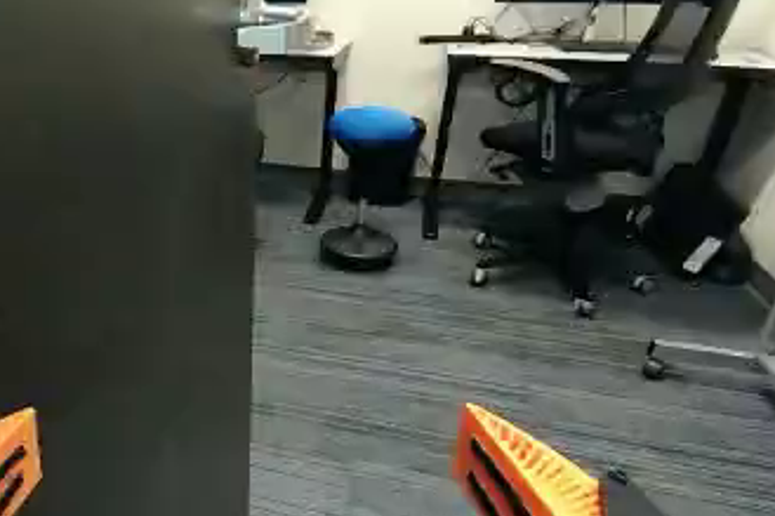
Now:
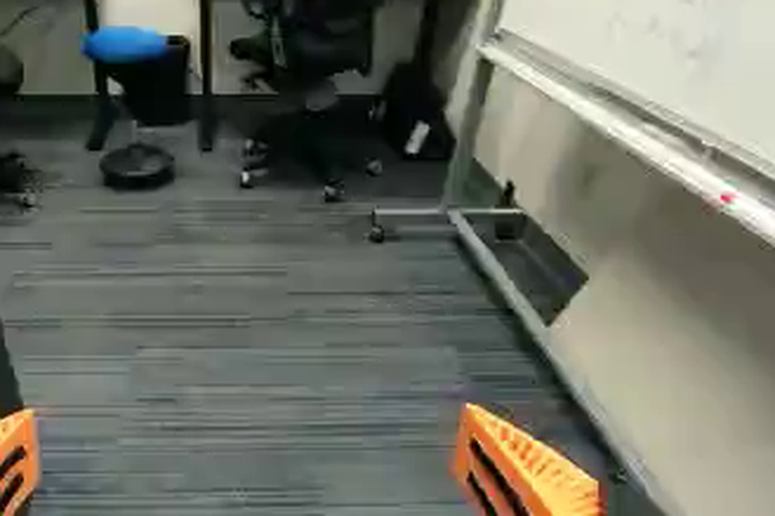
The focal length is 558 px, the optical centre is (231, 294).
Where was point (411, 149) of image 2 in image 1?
[690, 267]
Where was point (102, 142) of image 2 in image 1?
[319, 216]
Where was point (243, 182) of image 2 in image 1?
[476, 280]
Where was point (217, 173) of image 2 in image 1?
[445, 265]
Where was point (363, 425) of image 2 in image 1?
out of view
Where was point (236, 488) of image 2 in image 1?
out of view
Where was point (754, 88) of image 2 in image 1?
out of view
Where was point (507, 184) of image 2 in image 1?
out of view
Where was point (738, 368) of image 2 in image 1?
out of view
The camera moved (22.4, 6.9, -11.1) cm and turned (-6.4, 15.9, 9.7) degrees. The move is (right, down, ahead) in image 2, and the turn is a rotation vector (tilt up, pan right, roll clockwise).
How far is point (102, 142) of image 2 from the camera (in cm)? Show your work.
Same point in image 1: (319, 216)
Lens distortion: small
Corrected for the turn = (319, 216) rotated by (6.4, -15.9, -9.7) degrees = (144, 150)
Shift in x = 144 - 102 = 42 px
Pixels from centre = 144 - 231 = -87 px
Depth = (focal length * move right - pixels from centre * move ahead) / shift = (558 * 22.4 - (-87) * (-11.1)) / 42 = (12499.2 - 965.7) / 42 = 11533.5 / 42 = 274.6 cm
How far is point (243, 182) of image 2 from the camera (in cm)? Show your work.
Same point in image 1: (476, 280)
Lens distortion: small
Corrected for the turn = (476, 280) rotated by (6.4, -15.9, -9.7) degrees = (299, 194)
Shift in x = 299 - 243 = 56 px
Pixels from centre = 299 - 231 = 68 px
Depth = (focal length * move right - pixels from centre * move ahead) / shift = (558 * 22.4 - 68 * (-11.1)) / 56 = (12499.2 - (-754.8)) / 56 = 13254 / 56 = 236.7 cm
